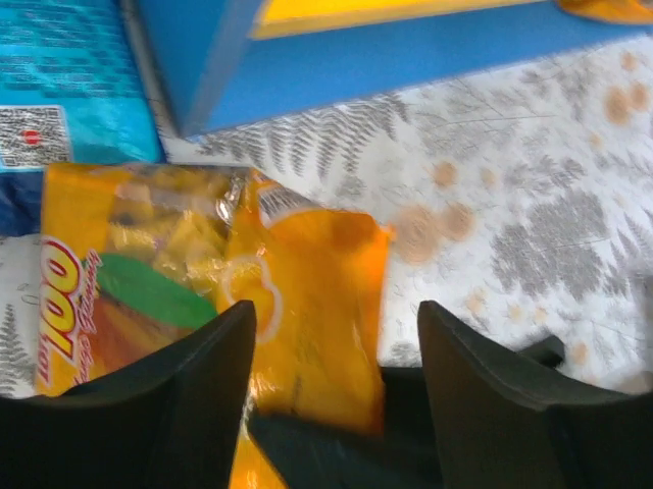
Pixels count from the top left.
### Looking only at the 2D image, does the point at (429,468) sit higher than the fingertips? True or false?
False

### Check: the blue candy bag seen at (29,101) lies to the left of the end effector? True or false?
True

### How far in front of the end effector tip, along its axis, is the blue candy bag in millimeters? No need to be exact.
97 mm

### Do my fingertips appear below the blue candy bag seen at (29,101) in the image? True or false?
True

